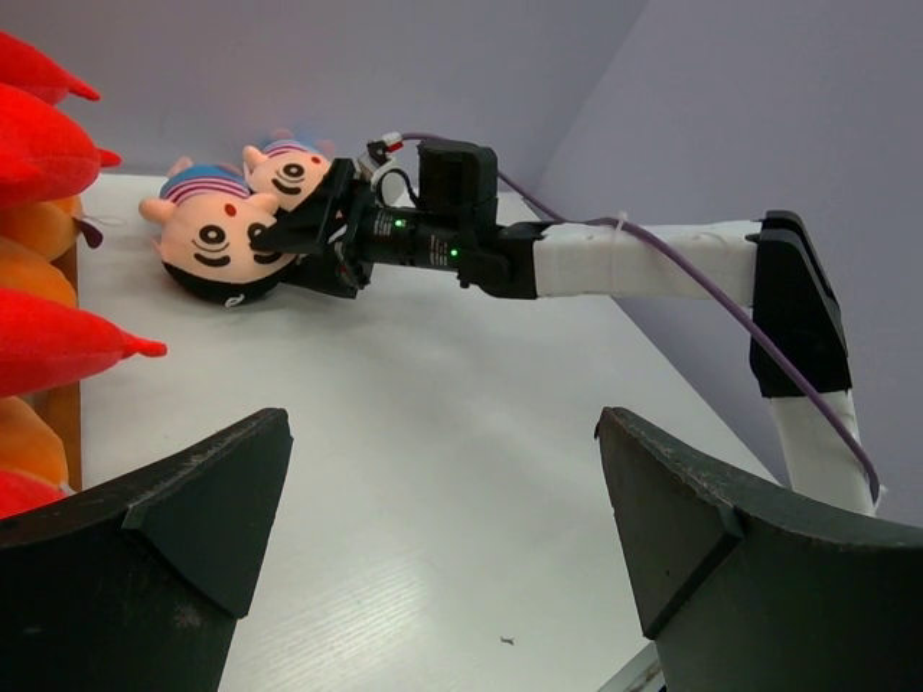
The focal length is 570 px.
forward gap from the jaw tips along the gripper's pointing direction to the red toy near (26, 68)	31.6 centimeters
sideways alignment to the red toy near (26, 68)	Left: 29.6 centimeters
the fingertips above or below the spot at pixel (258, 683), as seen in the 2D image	Above
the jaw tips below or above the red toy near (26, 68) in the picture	Below
